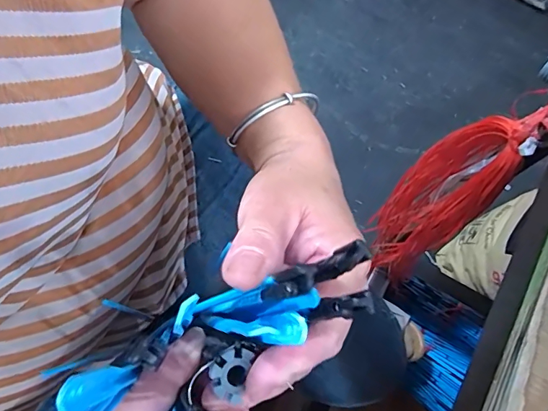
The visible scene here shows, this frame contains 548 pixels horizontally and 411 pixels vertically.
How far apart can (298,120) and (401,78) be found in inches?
43.29

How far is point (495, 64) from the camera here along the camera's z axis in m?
1.244

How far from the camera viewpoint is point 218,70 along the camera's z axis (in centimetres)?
25.6

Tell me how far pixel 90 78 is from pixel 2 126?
0.038 meters

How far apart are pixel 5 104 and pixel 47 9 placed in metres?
0.036

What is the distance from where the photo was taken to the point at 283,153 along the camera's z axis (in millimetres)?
227

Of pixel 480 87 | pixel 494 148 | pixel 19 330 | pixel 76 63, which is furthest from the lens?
pixel 480 87

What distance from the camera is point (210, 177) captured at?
1.223 feet

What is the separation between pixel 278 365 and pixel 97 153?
11.1cm

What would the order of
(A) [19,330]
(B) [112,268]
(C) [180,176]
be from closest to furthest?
(A) [19,330], (B) [112,268], (C) [180,176]

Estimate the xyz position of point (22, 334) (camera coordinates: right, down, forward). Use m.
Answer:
(-0.126, 0.065, 0.217)

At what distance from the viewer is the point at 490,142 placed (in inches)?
17.46

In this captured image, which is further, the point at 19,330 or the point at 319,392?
the point at 319,392

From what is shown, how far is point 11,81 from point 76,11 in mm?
35

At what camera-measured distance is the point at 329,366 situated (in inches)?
14.79

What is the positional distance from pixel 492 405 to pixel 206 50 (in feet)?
0.820

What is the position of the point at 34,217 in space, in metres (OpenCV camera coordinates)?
(-0.091, 0.005, 0.164)

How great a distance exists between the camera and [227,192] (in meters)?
0.372

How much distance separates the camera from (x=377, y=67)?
125.1 cm

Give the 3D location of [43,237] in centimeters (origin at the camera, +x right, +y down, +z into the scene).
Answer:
(-9.4, 1.3, 17.7)

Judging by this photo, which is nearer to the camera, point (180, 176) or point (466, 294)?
point (180, 176)

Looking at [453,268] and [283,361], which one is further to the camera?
[453,268]

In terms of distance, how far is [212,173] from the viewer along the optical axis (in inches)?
14.72
